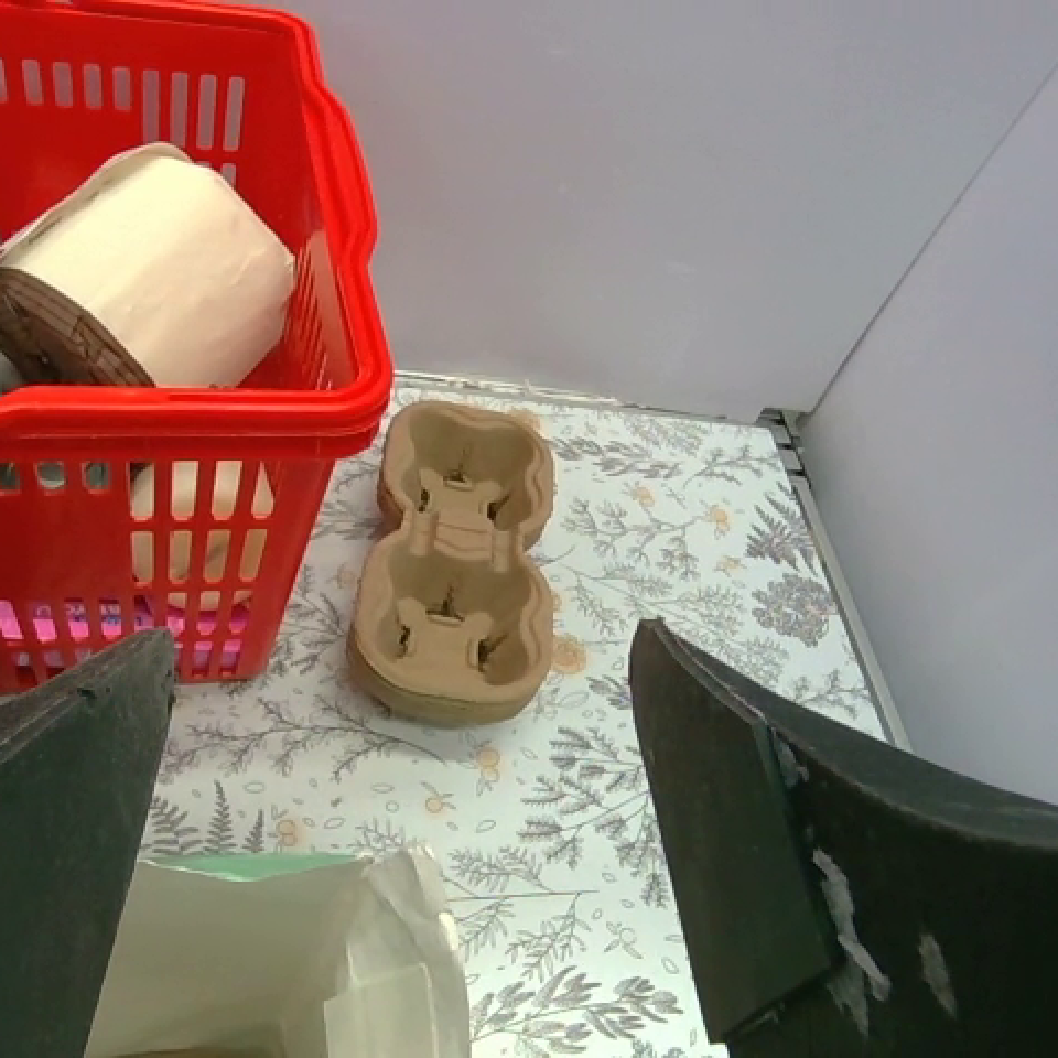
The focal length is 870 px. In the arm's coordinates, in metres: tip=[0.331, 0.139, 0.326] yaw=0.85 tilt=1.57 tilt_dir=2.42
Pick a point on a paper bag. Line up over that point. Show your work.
Paper bag: at (355, 942)
Spot straight below the gripper: (303, 1021)
Error right in the picture: about 0.001 m
Error up in the picture: about -0.027 m (as if seen from straight overhead; perspective puts the point's pixel above the landing spot)
Picture right, in the arm's axes = (cos(yaw), sin(yaw)) = (cos(0.85), sin(0.85)) = (0.660, 0.751)
Picture up, in the arm's axes = (-sin(yaw), cos(yaw)) = (-0.751, 0.660)
Move = error right * picture right + error up * picture up = 0.001 * (0.660, 0.751) + (-0.027) * (-0.751, 0.660) = (0.021, -0.017) m
Goal = tip + move = (0.331, 0.139) + (0.021, -0.017) = (0.352, 0.122) m
Distance to move = sqrt(0.021^2 + (-0.017)^2) = 0.027 m
Lined up before the move (within 0.02 m)? 0.027 >= 0.02, so no
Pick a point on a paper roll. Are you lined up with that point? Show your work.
Paper roll: at (184, 472)
Spot straight below the gripper: (303, 1021)
Error right in the picture: about -0.065 m
Error up in the picture: about 0.138 m
Picture right, in the arm's axes = (cos(yaw), sin(yaw)) = (cos(0.85), sin(0.85)) = (0.660, 0.751)
Picture up, in the arm's axes = (-sin(yaw), cos(yaw)) = (-0.751, 0.660)
Move = error right * picture right + error up * picture up = -0.065 * (0.660, 0.751) + 0.138 * (-0.751, 0.660) = (-0.147, 0.042) m
Goal = tip + move = (0.331, 0.139) + (-0.147, 0.042) = (0.184, 0.181) m
Distance to move = sqrt((-0.147)^2 + 0.042^2) = 0.153 m
Lined up (within 0.02 m)? 0.153 >= 0.02, so no
